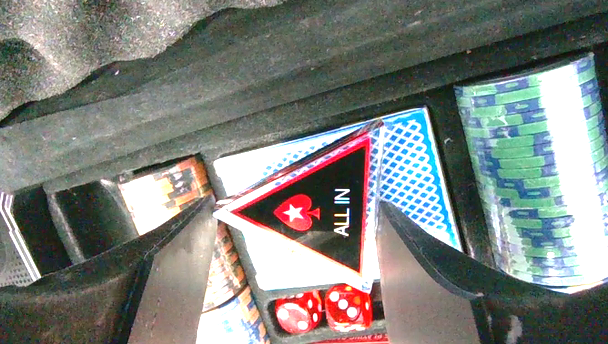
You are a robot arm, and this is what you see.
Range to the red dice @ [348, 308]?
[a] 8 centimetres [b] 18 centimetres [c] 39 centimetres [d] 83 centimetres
[b] 18 centimetres
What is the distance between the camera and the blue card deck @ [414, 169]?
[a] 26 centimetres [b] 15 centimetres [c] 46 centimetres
[b] 15 centimetres
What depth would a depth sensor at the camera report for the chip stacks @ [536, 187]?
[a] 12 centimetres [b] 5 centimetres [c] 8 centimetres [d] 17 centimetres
[a] 12 centimetres
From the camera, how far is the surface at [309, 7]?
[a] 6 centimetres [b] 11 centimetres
[b] 11 centimetres
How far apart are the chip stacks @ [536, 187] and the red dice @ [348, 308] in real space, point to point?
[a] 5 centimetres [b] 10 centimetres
[b] 10 centimetres
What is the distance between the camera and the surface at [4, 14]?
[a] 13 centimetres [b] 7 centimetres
[a] 13 centimetres
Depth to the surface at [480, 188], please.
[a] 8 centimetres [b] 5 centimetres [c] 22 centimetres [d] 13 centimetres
[d] 13 centimetres
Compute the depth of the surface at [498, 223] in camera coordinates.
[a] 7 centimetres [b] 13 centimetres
[b] 13 centimetres
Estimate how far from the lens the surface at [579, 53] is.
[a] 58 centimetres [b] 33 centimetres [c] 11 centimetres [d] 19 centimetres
[c] 11 centimetres
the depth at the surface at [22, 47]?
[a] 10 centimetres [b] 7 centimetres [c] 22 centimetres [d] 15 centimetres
[d] 15 centimetres
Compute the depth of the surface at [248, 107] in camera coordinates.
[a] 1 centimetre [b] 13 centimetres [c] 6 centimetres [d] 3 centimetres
[b] 13 centimetres
